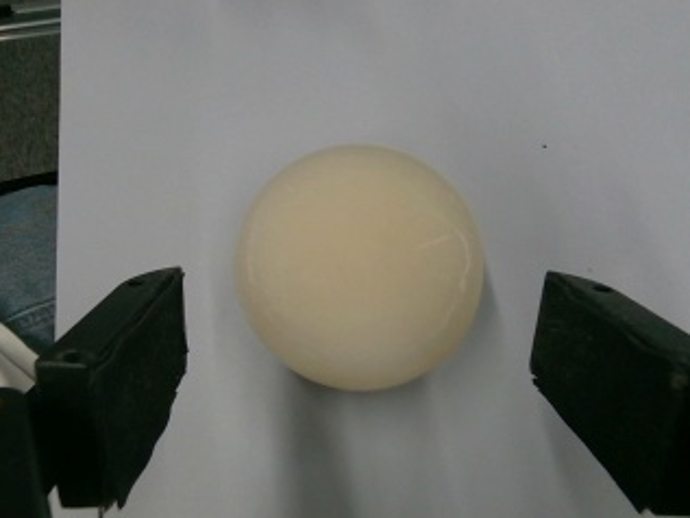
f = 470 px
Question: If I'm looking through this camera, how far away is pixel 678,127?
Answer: 17 centimeters

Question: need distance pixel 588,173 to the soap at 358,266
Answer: 10 centimeters

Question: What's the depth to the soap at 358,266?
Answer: 11 centimeters

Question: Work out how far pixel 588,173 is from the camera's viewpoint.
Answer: 17 centimeters

